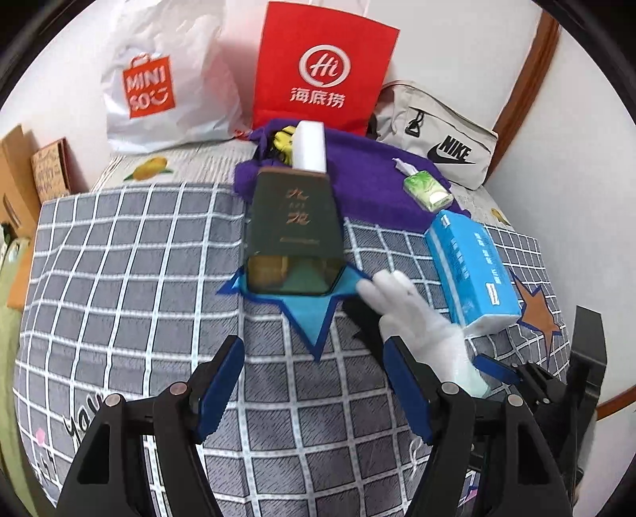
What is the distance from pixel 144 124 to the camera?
10.00 inches

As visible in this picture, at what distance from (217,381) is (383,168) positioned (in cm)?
43.7

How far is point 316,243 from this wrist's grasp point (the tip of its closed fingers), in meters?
0.084

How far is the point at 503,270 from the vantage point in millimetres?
242

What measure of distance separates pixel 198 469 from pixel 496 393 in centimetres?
31.0

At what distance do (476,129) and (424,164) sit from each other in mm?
209

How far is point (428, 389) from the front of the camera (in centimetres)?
7.1

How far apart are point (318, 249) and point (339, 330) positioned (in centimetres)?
7.8

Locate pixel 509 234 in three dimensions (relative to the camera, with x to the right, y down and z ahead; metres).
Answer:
(0.418, -0.089, 0.391)

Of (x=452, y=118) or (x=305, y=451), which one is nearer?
(x=305, y=451)

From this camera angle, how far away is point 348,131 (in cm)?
41.6

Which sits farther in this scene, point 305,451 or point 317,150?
point 317,150

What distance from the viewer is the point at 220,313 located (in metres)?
0.201

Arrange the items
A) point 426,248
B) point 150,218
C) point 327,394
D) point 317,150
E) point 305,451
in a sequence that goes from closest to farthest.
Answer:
point 305,451 → point 327,394 → point 150,218 → point 317,150 → point 426,248

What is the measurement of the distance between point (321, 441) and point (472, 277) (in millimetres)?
218

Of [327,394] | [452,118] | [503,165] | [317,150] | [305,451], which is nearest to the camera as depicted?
[305,451]

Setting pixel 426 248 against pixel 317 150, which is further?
pixel 426 248

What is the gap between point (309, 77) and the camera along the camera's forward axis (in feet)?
1.037

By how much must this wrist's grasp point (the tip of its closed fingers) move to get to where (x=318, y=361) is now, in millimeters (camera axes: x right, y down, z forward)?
(4, 37, 66)

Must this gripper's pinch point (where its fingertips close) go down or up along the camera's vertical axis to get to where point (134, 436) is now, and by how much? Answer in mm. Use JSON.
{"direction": "down", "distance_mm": 21}

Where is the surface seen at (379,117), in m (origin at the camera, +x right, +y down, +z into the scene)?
(0.136, -0.325, 0.414)

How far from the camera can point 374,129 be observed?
1.486 feet

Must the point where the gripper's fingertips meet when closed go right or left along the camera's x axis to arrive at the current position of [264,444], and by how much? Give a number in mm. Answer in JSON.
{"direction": "left", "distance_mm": 36}

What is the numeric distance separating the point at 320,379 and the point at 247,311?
86 mm

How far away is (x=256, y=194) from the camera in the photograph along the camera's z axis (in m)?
0.211

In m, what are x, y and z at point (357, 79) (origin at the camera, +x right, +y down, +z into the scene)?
(0.076, -0.346, 0.322)

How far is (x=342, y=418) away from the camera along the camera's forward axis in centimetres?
17.3
